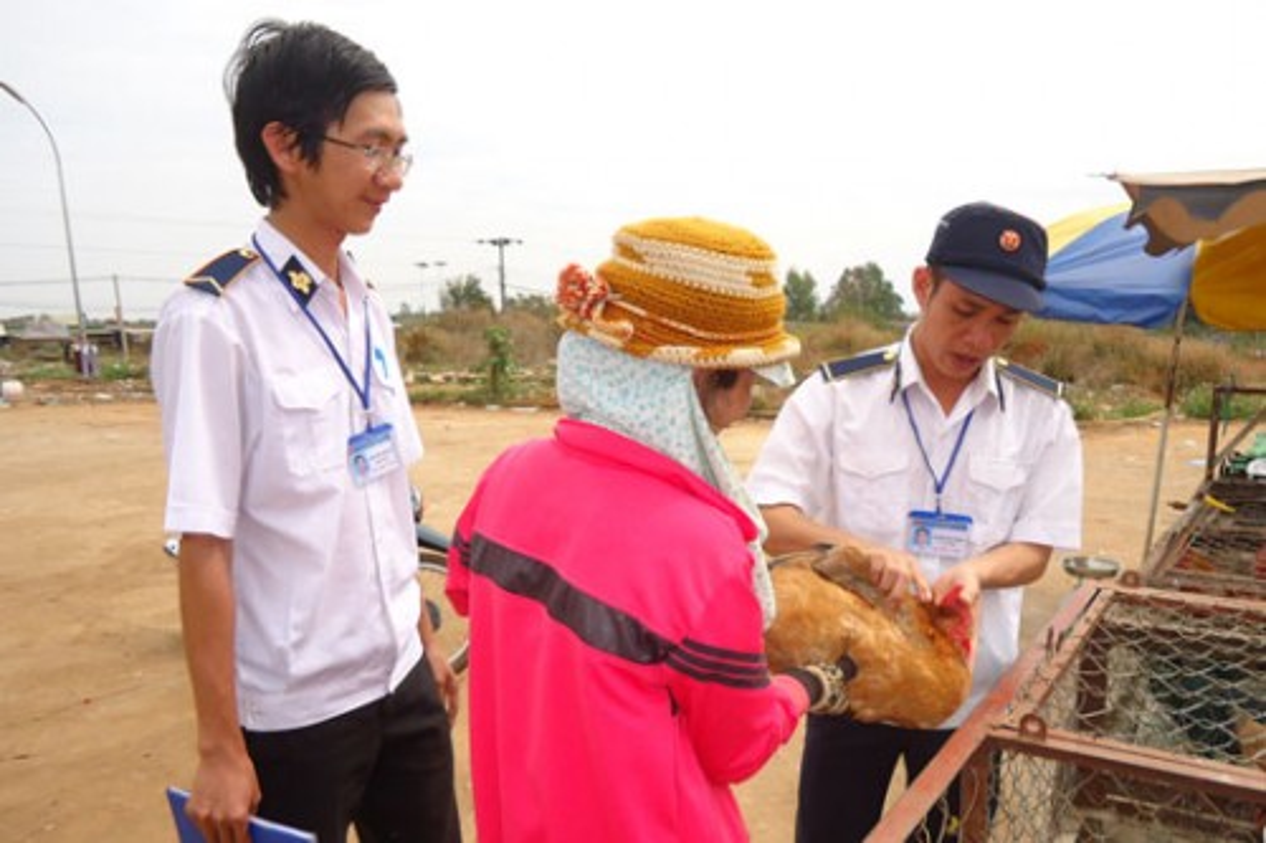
closest to cam between the knitted hat located at (684, 297) and the dark trousers located at (365, 770)?
[A] the dark trousers
[B] the knitted hat
-> B
Taking depth into account, what's the distance between the knitted hat located at (684, 297) and the man wearing cap located at (930, 482)?
[A] 5 ft
[B] 3 ft
[C] 2 ft
[D] 1 ft
-> B
How far is the man wearing cap located at (930, 482) from me, looking through this camera?
[A] 6 ft
[B] 10 ft
-> A
If you measured the knitted hat located at (684, 297) with a tape, what would you get along its longest side, in feet?
-> 1 ft
How far off is the lanyard located at (325, 335) from whoever took this picture?
[A] 6 ft
[B] 8 ft
-> A
Am I right that the man wearing cap located at (930, 482) is wider than 4 ft?
[A] Yes
[B] No
-> B
